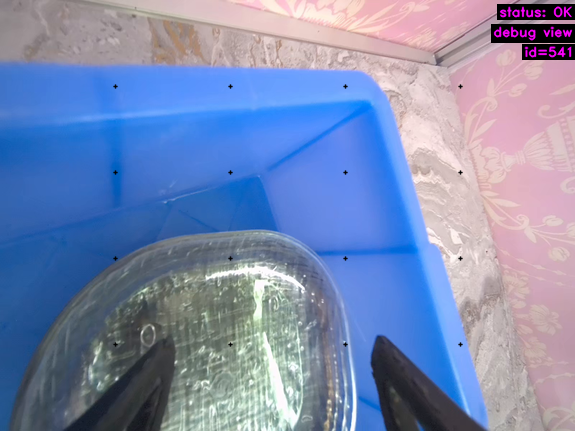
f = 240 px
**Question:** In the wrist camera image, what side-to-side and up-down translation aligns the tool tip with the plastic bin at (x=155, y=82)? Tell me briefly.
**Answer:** It needs 2.6cm left and 8.8cm up.

